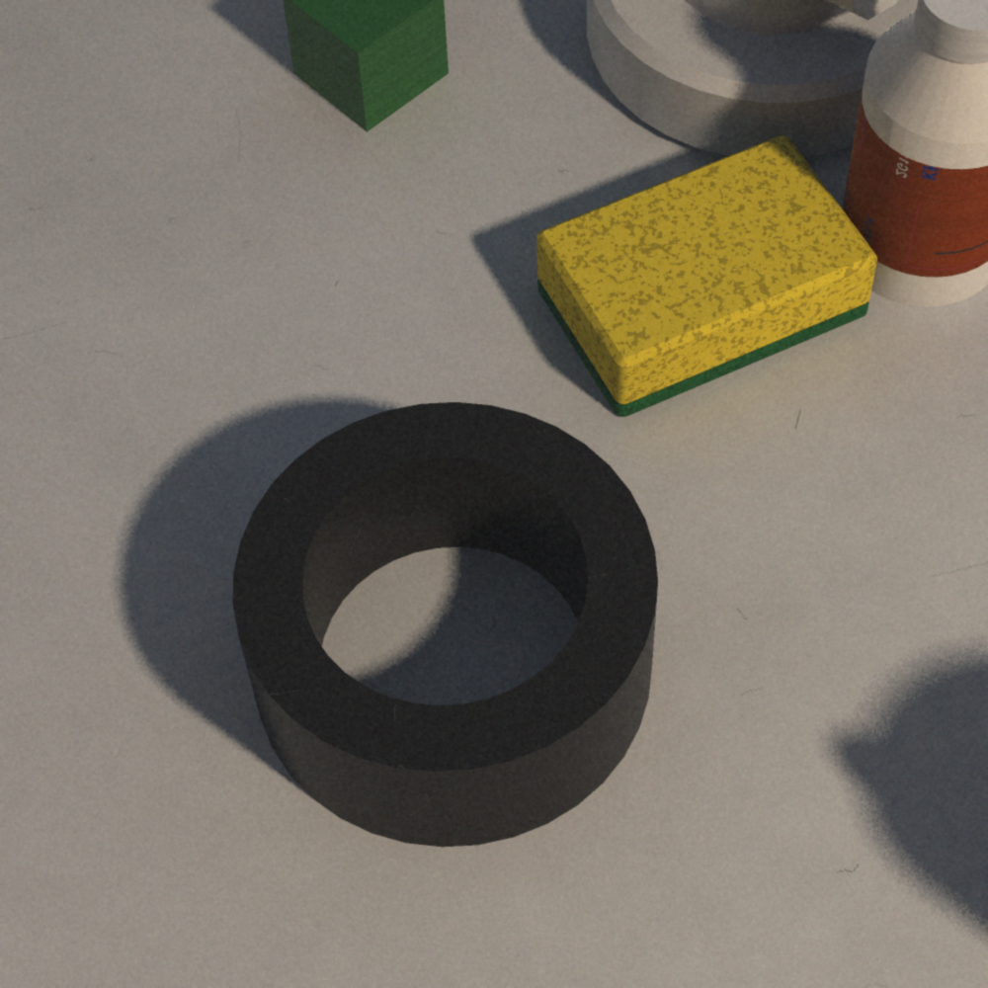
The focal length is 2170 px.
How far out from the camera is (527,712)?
0.554 metres

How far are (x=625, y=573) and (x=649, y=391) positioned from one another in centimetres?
9.5

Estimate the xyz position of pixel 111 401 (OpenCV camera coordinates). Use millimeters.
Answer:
(-118, -28, 669)

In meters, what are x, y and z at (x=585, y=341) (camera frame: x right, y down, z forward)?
(0.028, -0.046, 0.659)

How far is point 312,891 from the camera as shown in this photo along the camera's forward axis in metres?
0.581

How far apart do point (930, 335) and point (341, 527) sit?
0.659 feet

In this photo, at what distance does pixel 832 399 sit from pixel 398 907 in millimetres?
207

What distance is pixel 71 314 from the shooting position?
0.687 m

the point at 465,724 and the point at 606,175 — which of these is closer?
the point at 465,724

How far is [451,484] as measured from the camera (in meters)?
0.608

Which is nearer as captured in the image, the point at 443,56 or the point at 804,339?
the point at 804,339

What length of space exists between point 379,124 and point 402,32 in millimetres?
36

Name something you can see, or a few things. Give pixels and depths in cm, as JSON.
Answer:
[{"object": "sponge", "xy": [703, 275], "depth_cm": 65.2}]

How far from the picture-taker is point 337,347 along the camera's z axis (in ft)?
2.223

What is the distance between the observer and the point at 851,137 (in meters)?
0.707

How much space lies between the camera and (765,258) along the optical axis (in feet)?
2.148

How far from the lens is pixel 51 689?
616 millimetres

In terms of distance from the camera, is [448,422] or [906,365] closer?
[448,422]
